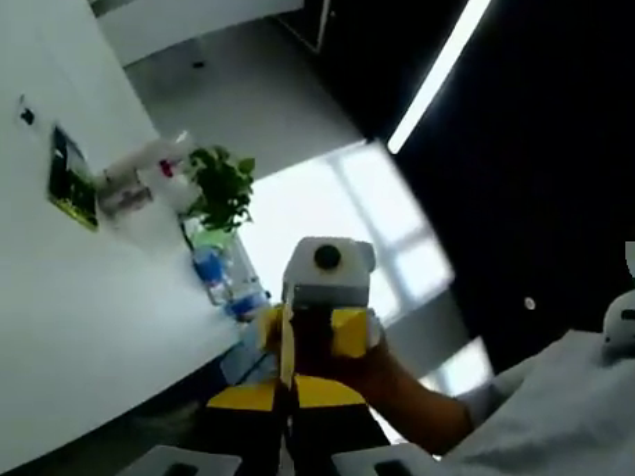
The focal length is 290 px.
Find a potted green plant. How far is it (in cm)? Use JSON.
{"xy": [223, 176], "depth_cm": 112.6}
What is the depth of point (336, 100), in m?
2.982
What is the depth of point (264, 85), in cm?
293.6
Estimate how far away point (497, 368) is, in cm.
245.2
